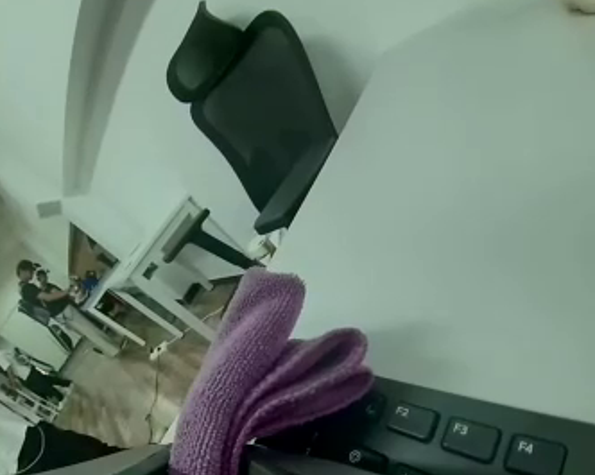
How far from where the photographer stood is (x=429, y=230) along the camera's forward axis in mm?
176

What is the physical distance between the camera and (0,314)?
2.27 meters

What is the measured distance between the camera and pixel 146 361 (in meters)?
1.98

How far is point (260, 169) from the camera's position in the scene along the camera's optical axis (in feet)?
3.13

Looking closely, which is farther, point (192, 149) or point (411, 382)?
point (192, 149)

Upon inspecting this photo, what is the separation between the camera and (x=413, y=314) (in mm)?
138

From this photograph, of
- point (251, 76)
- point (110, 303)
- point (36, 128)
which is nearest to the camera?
point (251, 76)

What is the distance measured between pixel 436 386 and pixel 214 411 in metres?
0.09

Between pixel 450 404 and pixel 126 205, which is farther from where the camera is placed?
pixel 126 205

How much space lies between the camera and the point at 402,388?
9.5 cm

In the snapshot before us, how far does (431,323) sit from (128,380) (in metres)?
2.69

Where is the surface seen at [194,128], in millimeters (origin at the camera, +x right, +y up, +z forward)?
(-399, 476, 1098)

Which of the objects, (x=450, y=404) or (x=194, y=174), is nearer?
(x=450, y=404)

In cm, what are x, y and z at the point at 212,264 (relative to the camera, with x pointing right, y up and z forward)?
(-65.9, -19.6, 207.5)

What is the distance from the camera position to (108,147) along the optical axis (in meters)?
1.33

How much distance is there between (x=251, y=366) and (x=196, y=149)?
126.4 centimetres

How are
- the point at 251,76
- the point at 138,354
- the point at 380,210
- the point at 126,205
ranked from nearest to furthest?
the point at 380,210 < the point at 251,76 < the point at 126,205 < the point at 138,354

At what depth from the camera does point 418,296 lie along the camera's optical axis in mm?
144

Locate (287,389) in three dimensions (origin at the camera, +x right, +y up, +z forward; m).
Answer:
(-0.001, -0.054, 0.090)

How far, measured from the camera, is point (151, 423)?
4.332 feet

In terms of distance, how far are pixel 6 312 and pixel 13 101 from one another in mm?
3480

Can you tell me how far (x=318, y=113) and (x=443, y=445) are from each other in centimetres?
75.2

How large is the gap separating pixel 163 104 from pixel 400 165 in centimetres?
111.7
